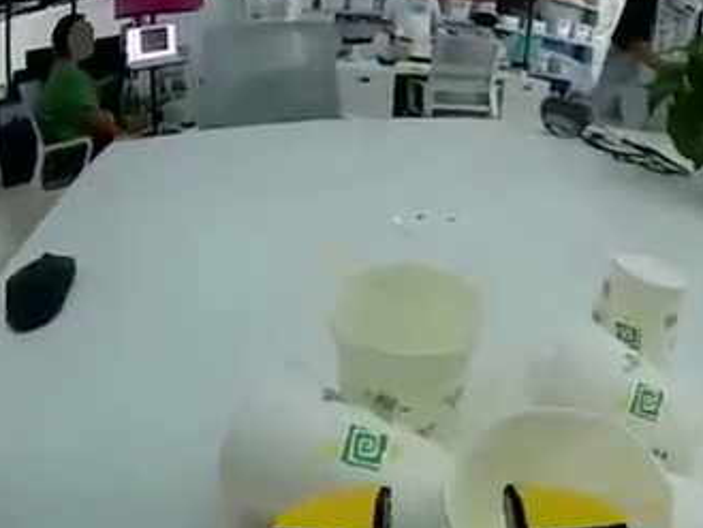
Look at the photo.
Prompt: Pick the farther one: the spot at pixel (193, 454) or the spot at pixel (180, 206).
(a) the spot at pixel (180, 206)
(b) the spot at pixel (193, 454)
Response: (a) the spot at pixel (180, 206)

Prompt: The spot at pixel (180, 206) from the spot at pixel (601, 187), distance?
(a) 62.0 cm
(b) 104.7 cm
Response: (a) 62.0 cm

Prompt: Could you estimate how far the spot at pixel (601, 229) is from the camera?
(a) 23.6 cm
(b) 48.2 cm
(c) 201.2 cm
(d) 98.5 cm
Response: (b) 48.2 cm

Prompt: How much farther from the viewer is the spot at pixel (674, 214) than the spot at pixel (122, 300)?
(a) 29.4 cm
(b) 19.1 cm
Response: (b) 19.1 cm

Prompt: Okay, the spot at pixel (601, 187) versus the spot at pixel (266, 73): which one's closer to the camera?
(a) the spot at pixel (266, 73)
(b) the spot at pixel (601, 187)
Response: (b) the spot at pixel (601, 187)

